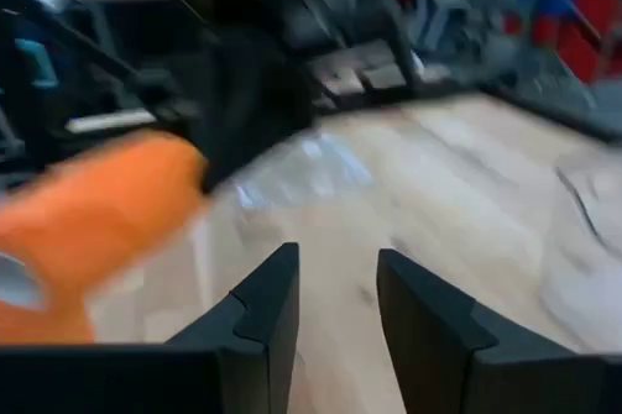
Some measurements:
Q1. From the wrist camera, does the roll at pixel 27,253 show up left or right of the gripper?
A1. Left

